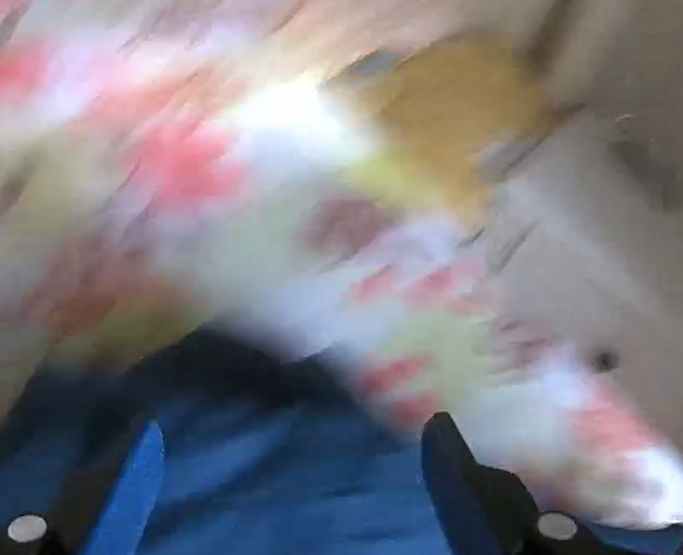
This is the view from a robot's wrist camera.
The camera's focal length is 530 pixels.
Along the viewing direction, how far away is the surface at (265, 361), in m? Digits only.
0.251
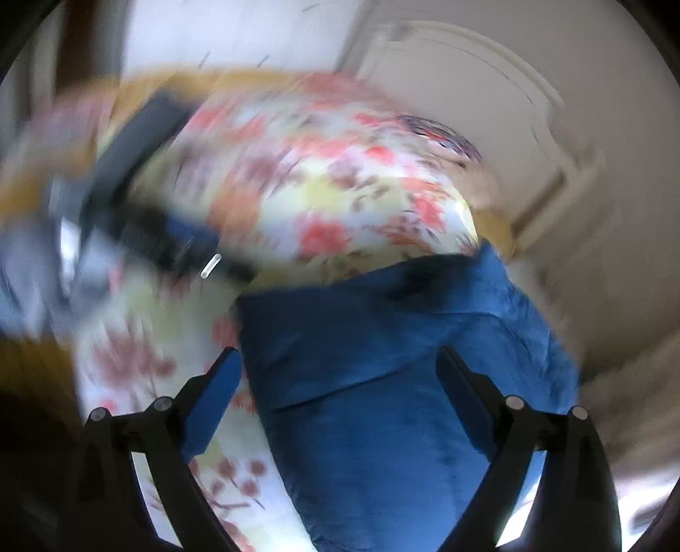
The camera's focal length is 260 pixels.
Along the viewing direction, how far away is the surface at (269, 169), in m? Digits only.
0.311
